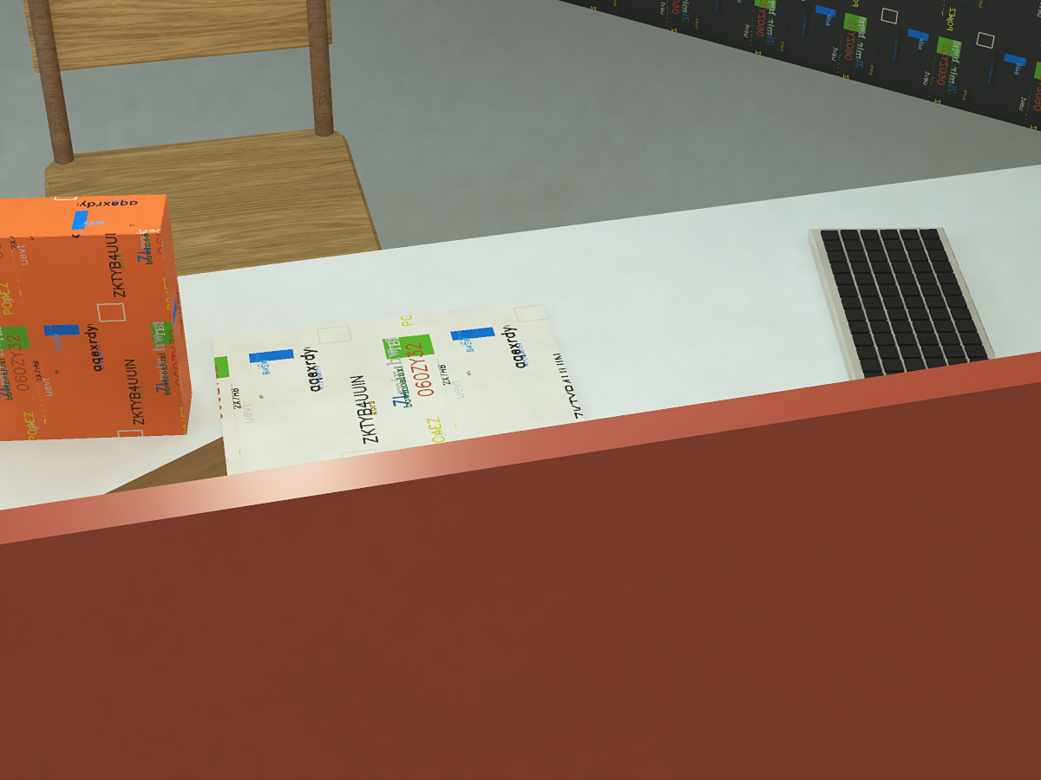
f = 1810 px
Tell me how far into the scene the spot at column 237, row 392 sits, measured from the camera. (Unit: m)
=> About 1.54 metres
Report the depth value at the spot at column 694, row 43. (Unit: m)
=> About 3.97 metres
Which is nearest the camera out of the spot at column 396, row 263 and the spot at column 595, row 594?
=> The spot at column 595, row 594
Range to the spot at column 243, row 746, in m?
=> About 0.78 metres
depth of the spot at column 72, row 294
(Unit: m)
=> About 1.40 metres
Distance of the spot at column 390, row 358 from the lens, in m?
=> About 1.58 metres
